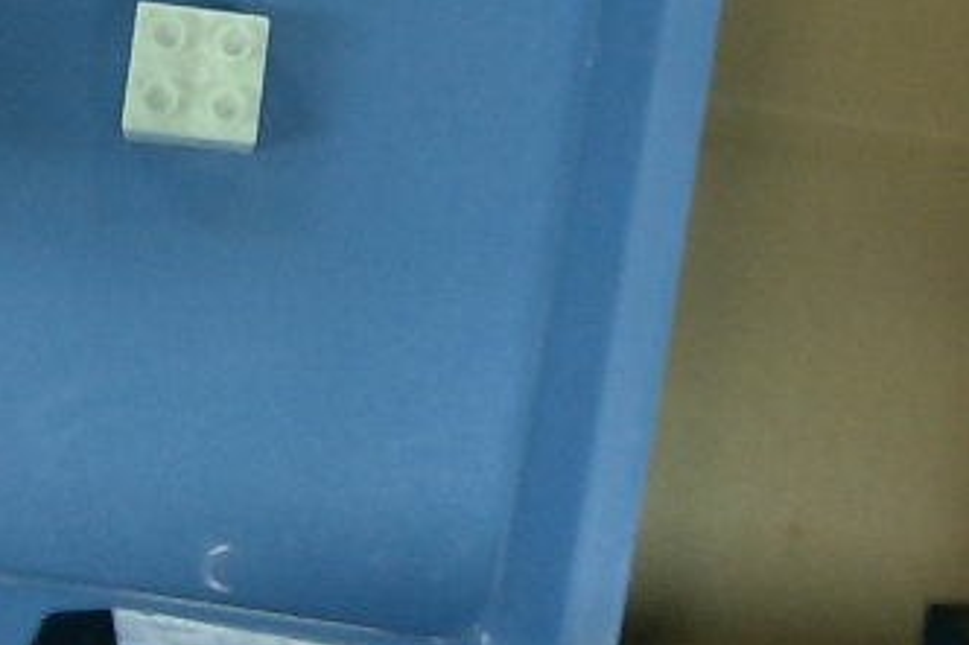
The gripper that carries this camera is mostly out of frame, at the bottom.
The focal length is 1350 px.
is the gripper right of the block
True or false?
True.
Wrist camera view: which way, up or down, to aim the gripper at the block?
Up.
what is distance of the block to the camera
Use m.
0.337 m.
